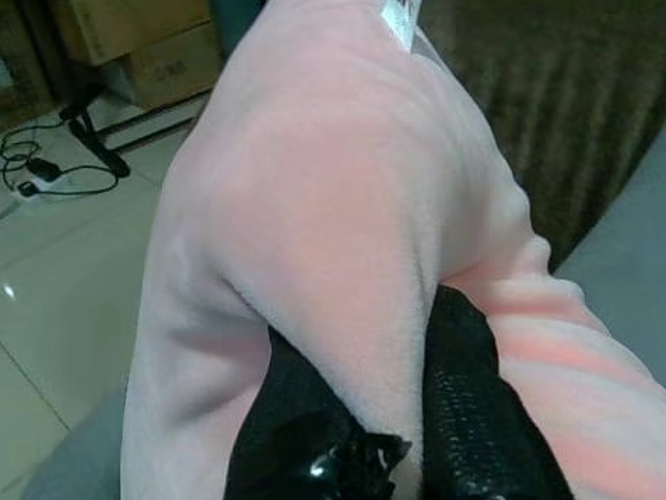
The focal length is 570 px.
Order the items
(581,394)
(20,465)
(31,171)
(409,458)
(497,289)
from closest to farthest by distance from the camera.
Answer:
(409,458), (581,394), (497,289), (20,465), (31,171)

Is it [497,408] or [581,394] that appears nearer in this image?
[497,408]

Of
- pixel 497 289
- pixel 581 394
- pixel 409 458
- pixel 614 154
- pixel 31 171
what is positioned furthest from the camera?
pixel 31 171

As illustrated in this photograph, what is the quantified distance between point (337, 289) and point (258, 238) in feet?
0.056

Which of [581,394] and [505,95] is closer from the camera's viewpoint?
[581,394]

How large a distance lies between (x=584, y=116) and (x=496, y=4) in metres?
0.152

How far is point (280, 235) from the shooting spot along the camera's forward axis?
76 mm

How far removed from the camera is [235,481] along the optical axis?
0.060 meters

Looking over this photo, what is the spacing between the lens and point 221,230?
87 millimetres

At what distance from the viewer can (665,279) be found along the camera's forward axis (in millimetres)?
452

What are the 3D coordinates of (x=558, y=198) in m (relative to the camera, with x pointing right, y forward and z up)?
(0.243, 0.617, 0.056)

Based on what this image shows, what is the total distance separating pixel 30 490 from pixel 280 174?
638mm

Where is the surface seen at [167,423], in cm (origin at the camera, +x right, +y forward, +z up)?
(-3.8, 13.0, -4.0)

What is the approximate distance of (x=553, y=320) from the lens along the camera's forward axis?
0.490 feet

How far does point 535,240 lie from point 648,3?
0.528 m

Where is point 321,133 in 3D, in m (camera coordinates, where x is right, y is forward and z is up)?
(-0.002, 0.093, 0.019)

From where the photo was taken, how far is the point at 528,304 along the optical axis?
0.494ft

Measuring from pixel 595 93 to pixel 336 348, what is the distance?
2.000ft

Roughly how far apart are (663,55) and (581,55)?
0.074 m

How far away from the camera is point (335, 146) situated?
0.293 ft

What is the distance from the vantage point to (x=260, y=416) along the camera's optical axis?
0.205 feet

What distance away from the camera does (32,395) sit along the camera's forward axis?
42.06 inches
